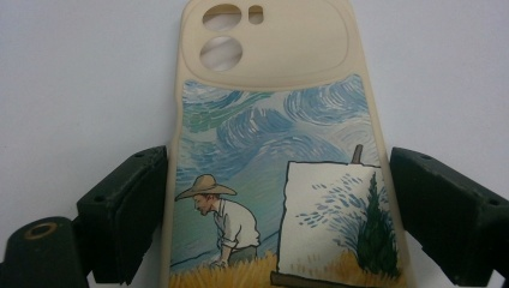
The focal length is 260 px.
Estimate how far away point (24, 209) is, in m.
0.105
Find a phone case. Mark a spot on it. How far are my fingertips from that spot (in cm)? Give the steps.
Where the fingertips would meet: at (276, 161), depth ≈ 11.4 cm
Phone case: at (281, 217), depth ≈ 8.7 cm
Ahead = object depth - fingertip depth = 8.7 - 11.4 = -2.7 cm
Right of the fingertips ≈ -0.1 cm
Down from the fingertips ≈ 1.7 cm
Straight-line distance = √(ahead² + right² + down²) = √((-2.7)² + (-0.1)² + 1.7²) = 3.2 cm
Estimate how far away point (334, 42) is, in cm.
11.6
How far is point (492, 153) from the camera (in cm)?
11.0
